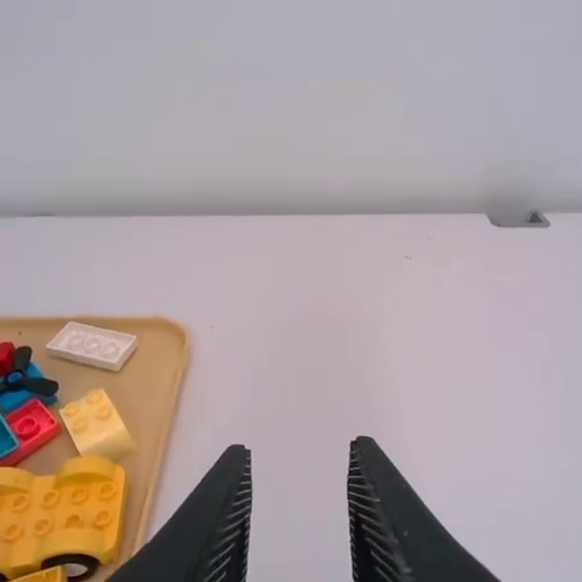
Would pulling the white brick @ (92,344) to the right bring it closer to the centre of the photo? Answer: yes
Would the horizontal pixel coordinate of the centre be smaller than that of the white brick @ (92,344)? Answer: no
